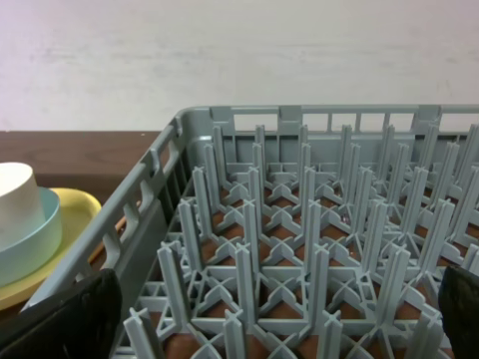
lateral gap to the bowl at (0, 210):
left by 24 centimetres
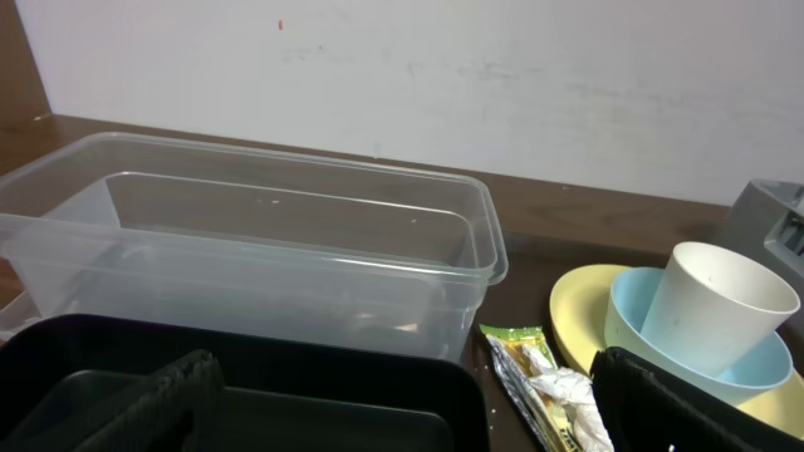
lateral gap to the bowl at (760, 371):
right by 24 centimetres
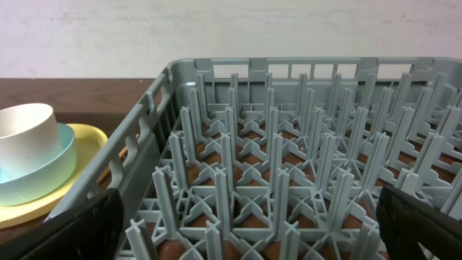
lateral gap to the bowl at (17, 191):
left by 25 centimetres
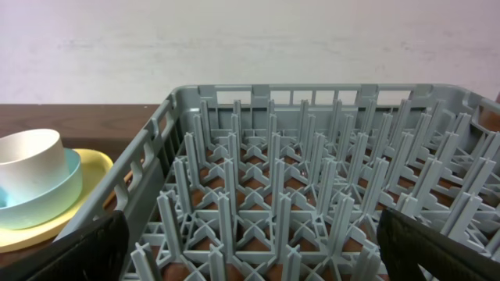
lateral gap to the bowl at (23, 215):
left by 25 centimetres
